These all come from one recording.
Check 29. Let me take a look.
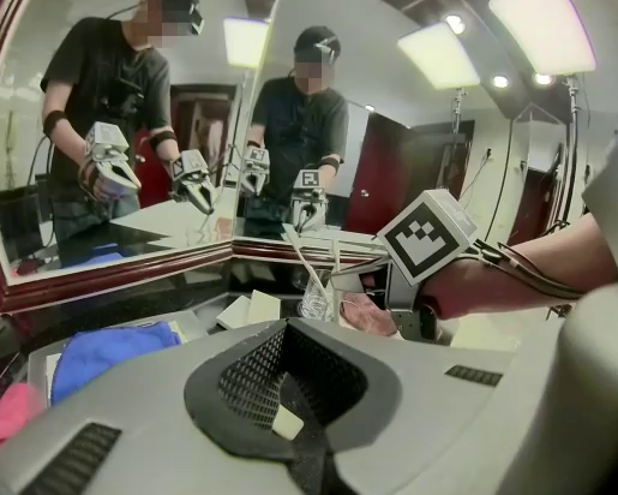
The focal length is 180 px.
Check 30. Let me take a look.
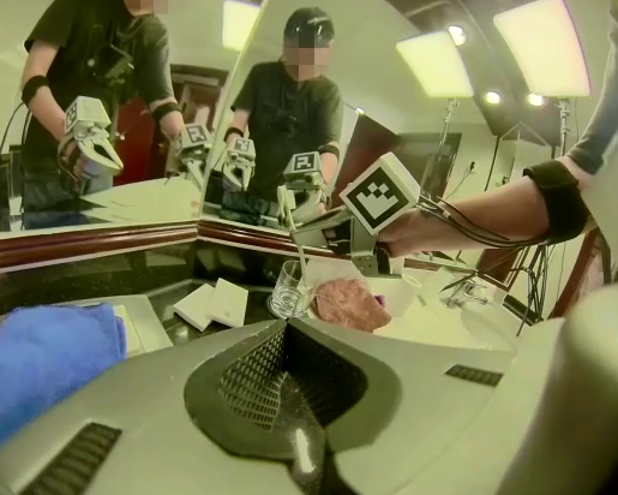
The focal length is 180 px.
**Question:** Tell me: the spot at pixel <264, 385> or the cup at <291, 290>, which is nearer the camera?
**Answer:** the spot at pixel <264, 385>

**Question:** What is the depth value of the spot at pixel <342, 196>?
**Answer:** approximately 21 cm

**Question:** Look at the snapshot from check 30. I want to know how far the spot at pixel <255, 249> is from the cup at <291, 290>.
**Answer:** approximately 10 cm

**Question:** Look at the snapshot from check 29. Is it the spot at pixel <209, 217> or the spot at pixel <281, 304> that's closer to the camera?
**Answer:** the spot at pixel <209, 217>

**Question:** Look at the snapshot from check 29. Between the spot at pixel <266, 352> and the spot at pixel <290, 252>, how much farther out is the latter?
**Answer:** approximately 29 cm

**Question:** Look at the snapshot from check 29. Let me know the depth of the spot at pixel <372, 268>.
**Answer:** approximately 21 cm

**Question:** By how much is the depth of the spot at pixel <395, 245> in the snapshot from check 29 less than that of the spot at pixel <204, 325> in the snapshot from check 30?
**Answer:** 6 cm

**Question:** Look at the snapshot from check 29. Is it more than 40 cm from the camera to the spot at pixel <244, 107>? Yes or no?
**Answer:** no

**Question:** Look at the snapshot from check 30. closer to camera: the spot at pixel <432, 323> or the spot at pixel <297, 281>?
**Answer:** the spot at pixel <297, 281>

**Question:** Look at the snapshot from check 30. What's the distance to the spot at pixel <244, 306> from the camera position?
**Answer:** approximately 30 cm

